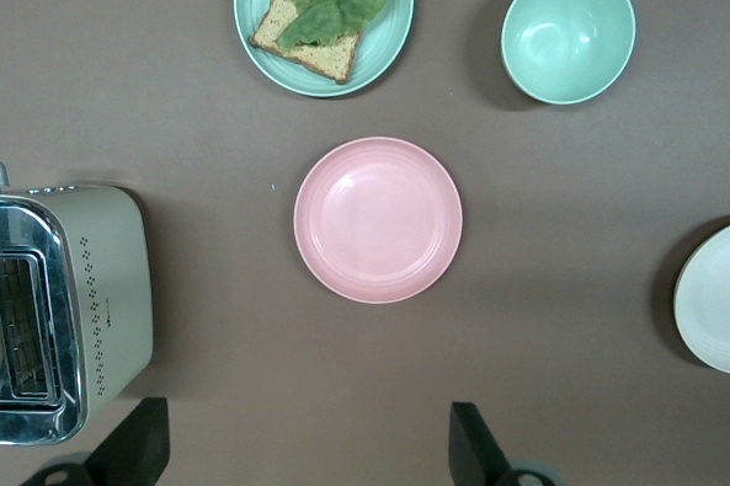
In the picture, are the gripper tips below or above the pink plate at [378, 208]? Below.
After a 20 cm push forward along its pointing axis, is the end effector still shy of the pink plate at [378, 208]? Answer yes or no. Yes.
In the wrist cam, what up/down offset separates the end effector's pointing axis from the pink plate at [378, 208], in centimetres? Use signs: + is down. -7.3
